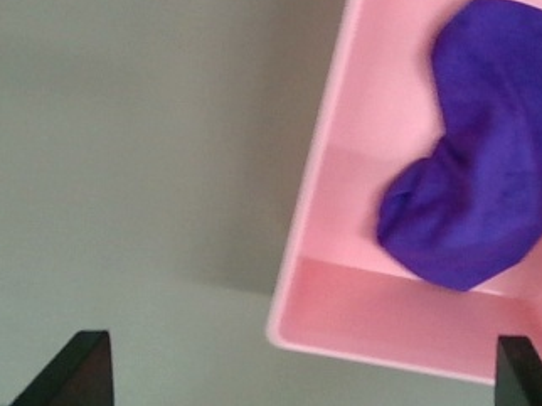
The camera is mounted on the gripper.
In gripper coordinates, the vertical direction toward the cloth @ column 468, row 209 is down.
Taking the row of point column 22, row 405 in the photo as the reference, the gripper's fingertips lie above it.
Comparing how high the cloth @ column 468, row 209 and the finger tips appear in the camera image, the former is higher.
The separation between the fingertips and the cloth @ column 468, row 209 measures 14 inches.
